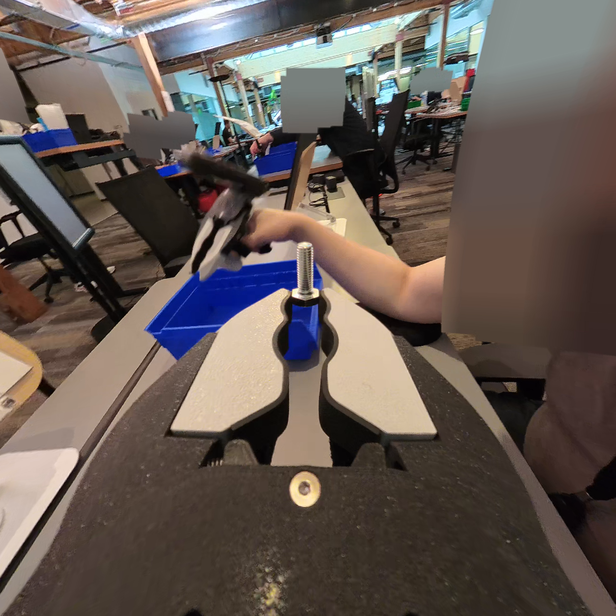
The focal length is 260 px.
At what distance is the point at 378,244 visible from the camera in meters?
0.86

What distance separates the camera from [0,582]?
0.920ft

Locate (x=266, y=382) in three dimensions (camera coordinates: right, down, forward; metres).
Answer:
(-0.012, 0.022, 0.076)

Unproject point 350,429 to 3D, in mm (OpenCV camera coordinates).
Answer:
(11, 32, 69)

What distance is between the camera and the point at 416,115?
414.5 centimetres

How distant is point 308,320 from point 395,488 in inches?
19.57

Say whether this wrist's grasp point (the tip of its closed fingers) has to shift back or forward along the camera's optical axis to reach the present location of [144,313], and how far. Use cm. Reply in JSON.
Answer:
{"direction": "forward", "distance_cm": 55.2}

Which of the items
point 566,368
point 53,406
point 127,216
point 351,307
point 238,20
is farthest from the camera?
point 238,20

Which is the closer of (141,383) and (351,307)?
(351,307)

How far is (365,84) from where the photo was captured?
5.049 feet

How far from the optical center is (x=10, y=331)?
2.28 meters

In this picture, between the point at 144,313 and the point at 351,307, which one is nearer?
the point at 351,307

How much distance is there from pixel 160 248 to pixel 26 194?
633 millimetres

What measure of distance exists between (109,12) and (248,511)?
6915mm

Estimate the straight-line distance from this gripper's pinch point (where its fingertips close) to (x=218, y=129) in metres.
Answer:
6.13

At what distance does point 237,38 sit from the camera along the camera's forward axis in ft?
15.20

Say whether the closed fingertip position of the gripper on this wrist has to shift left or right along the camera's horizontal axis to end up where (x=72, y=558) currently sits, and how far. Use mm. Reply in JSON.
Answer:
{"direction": "left", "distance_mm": 39}

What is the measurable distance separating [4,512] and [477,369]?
76.3 centimetres

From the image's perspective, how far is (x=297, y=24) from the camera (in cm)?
446.6

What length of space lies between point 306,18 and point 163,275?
16.916ft

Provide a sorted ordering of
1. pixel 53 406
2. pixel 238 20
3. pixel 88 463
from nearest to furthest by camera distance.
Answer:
1. pixel 88 463
2. pixel 53 406
3. pixel 238 20

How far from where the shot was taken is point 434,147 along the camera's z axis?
14.459ft

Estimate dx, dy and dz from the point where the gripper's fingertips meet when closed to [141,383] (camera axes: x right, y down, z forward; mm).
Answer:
(-314, 151, 343)

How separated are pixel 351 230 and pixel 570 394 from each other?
0.82 meters

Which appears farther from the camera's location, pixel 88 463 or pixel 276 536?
pixel 88 463

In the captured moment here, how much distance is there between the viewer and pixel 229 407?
68 millimetres

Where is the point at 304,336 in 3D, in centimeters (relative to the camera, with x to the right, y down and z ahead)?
(-0.6, 4.6, 42.3)
